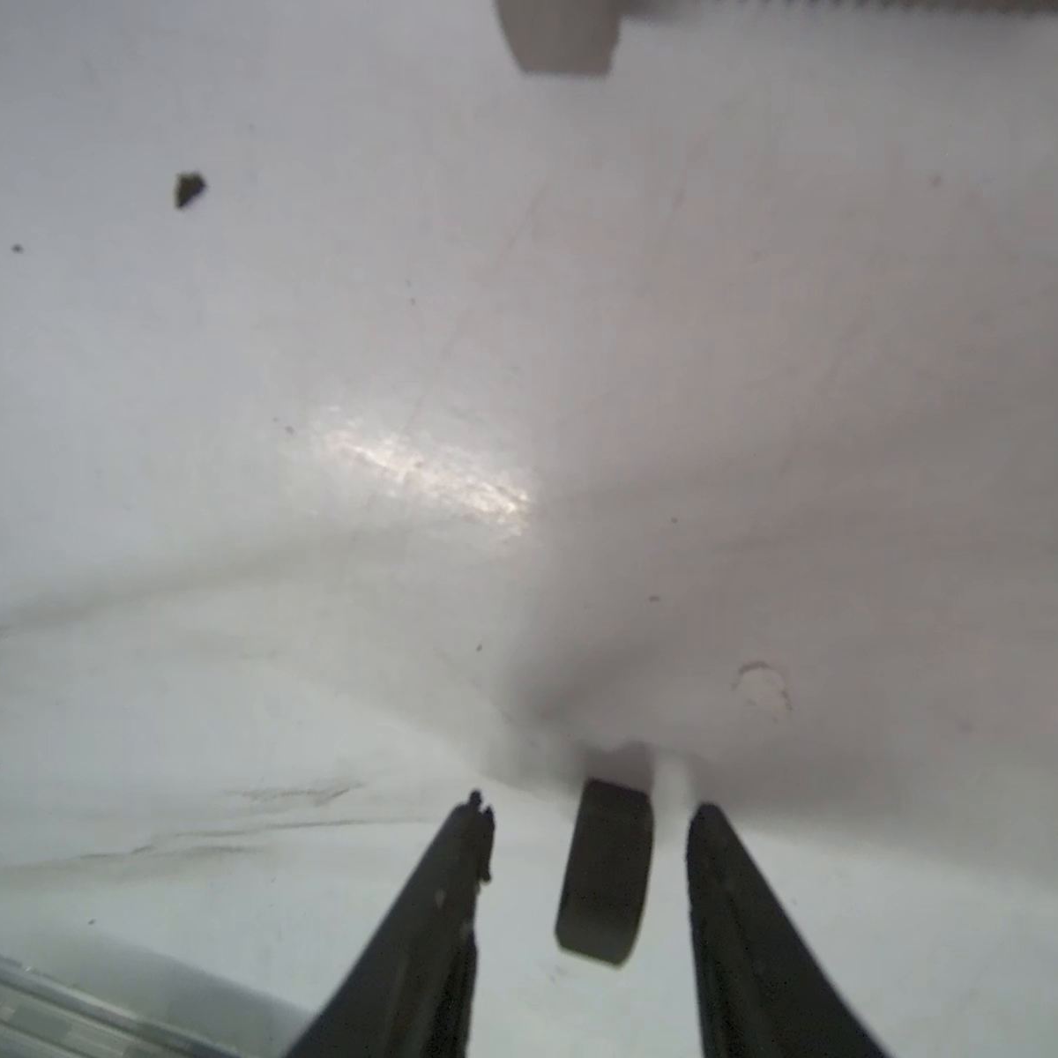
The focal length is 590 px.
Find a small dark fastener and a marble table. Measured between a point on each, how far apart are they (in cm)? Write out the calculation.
Small dark fastener: at (603, 881), depth: about 8.9 cm
Marble table: at (946, 458), depth: about 7.1 cm
Difference across the image: about 7.1 cm
Depth difference = 8.9 - 7.1 = 1.8 cm
Total distance = sqrt(difference across the image^2 + depth difference^2) = sqrt(7.1^2 + 1.8^2) = 7.3 cm
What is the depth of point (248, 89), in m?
0.07
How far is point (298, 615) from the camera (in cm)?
10.0
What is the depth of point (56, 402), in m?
0.09
